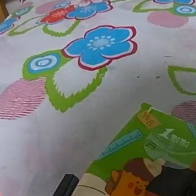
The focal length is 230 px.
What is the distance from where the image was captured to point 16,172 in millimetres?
150

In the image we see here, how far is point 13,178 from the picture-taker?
146 millimetres

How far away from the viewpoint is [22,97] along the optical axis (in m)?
0.210

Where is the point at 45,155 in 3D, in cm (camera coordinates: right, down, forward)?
(-3.8, 3.9, 15.6)

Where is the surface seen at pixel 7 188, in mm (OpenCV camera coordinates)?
(-66, 61, 141)

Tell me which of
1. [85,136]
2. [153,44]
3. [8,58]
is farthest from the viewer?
[8,58]

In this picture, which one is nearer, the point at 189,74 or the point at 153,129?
the point at 153,129

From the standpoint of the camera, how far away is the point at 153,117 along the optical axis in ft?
0.398

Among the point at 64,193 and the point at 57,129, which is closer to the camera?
the point at 64,193

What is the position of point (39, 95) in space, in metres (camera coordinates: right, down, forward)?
(-0.054, -0.002, 0.206)

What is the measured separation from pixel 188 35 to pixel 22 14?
0.319 m

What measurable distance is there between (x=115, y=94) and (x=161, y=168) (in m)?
0.096

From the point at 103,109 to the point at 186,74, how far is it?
7.9 centimetres

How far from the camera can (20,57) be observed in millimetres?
271

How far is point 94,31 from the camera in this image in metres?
0.279

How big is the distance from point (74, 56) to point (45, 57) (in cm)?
3.6

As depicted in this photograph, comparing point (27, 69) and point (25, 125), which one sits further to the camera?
point (27, 69)

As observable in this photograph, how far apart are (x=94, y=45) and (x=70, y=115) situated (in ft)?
0.343

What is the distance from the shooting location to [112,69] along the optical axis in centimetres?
21.1

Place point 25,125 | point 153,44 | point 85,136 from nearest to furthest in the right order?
point 85,136, point 25,125, point 153,44

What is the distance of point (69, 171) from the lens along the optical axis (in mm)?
142

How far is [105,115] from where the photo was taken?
170mm

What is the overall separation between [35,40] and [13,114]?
13.8 centimetres
